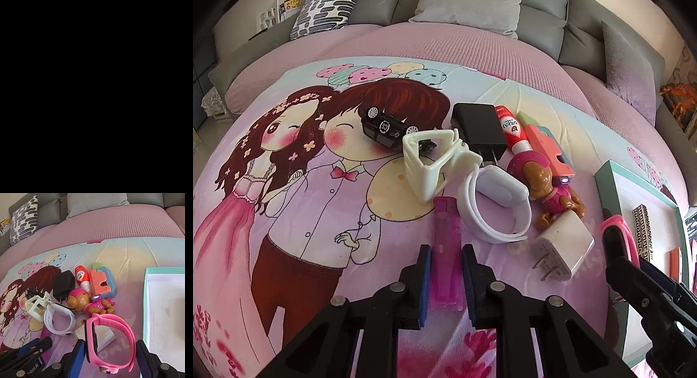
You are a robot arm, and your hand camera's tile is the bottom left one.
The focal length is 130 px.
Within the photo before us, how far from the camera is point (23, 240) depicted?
940 millimetres

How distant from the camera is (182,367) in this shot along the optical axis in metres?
0.097

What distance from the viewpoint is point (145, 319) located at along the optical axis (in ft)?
0.443

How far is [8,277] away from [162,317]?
56.5 centimetres

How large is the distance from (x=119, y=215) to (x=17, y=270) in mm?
492

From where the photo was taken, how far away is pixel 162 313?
15.7 cm

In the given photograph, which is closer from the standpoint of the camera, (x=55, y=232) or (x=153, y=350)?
(x=153, y=350)

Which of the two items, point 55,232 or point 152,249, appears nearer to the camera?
point 152,249

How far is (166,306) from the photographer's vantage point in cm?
16.1

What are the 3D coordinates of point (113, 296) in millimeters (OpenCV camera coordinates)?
(34, 17, 204)

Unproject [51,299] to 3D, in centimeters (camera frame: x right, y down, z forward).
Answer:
(-8.8, 2.6, 26.0)

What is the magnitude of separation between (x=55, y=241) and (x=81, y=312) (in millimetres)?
449

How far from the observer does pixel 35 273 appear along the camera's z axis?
35.7cm

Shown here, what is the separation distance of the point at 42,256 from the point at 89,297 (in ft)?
1.075

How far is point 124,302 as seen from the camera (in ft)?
0.643

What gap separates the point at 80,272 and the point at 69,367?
204mm

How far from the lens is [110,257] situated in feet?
0.932

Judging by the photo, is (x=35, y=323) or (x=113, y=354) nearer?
(x=113, y=354)

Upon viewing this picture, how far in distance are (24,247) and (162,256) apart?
2.808 ft

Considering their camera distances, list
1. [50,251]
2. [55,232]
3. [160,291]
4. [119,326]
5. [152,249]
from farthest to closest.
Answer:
[55,232]
[50,251]
[152,249]
[160,291]
[119,326]

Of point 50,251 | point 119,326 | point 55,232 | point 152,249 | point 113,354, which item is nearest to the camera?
point 119,326

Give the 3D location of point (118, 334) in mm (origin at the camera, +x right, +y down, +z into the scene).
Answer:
(36, 69, 166)

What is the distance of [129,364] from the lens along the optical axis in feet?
0.323
